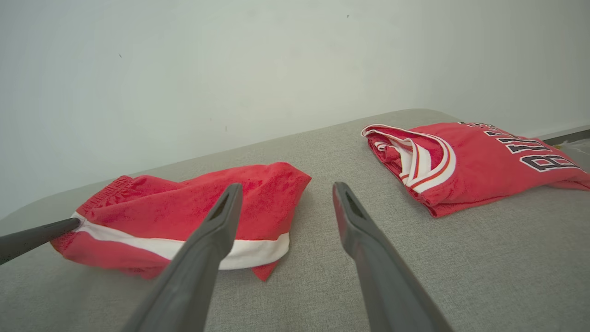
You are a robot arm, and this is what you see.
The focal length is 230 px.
Question: Based on this photo, what's the distance between the shorts seen at x=152, y=208 and pixel x=504, y=81?
1) 928 mm 2) 1448 mm
Answer: 1)

Question: The shorts seen at x=152, y=208 — depth?
1) 231 mm 2) 148 mm
Answer: 1)

Question: Which is closer to the camera if you compare pixel x=507, y=255 and pixel x=352, y=45?
1) pixel x=352, y=45 2) pixel x=507, y=255
Answer: 2)

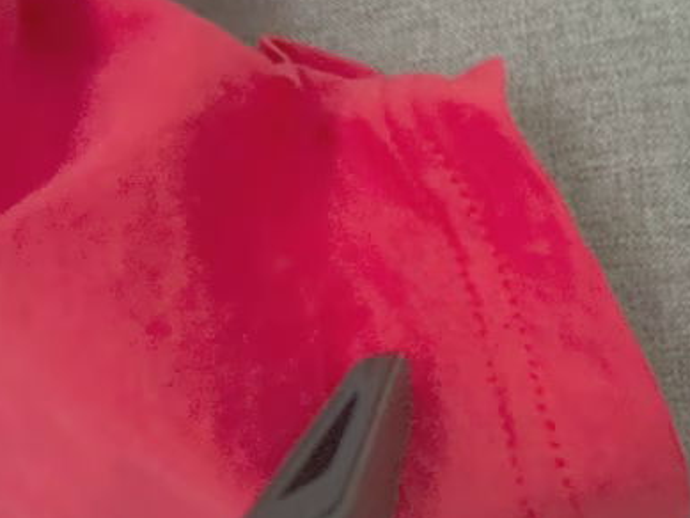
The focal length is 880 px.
Question: Based on this photo, what's the distance between the hem seen at x=543, y=410 and pixel x=29, y=144?
1) 75 mm 2) 21 mm 3) 39 mm 4) 11 mm
Answer: 1)

Question: The hem seen at x=543, y=410 — depth?
1) 76 mm 2) 166 mm 3) 113 mm
Answer: 3)

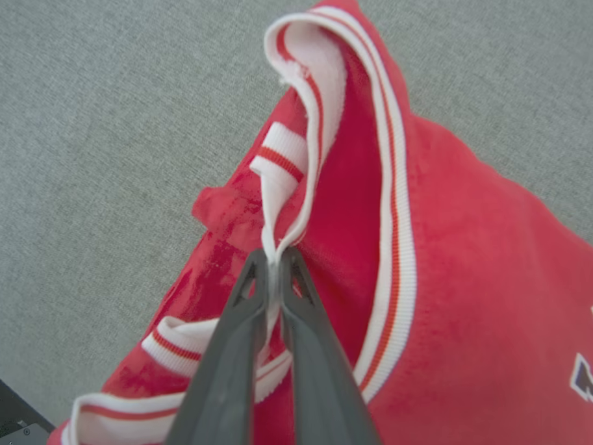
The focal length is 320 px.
Question: Based on this photo, what's the distance between pixel x=417, y=60 and pixel x=143, y=97?
1) 646 mm 2) 300 mm 3) 139 mm
Answer: 3)

Question: Pixel x=36, y=196 — depth?
1) 112 mm 2) 165 mm 3) 243 mm
Answer: 2)

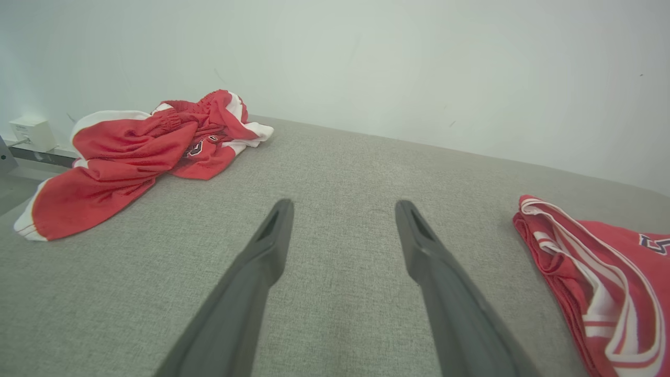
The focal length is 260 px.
Question: Based on this photo, what's the distance between pixel x=74, y=82 and the jersey seen at x=602, y=283?
1) 521 mm 2) 1091 mm
Answer: 2)

Question: The jersey seen at x=602, y=283 — depth?
1) 192 mm 2) 117 mm
Answer: 1)

